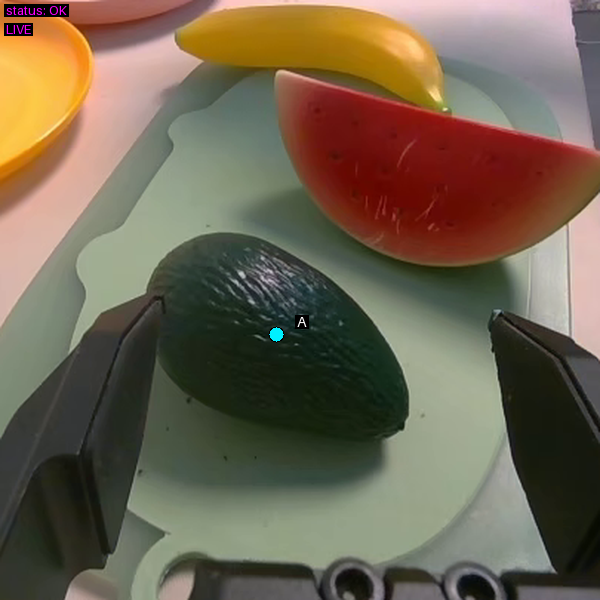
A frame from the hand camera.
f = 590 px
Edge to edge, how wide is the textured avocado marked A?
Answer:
Best guess: 4.9 centimeters.
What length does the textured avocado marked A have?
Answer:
Roughly 8.6 centimeters.
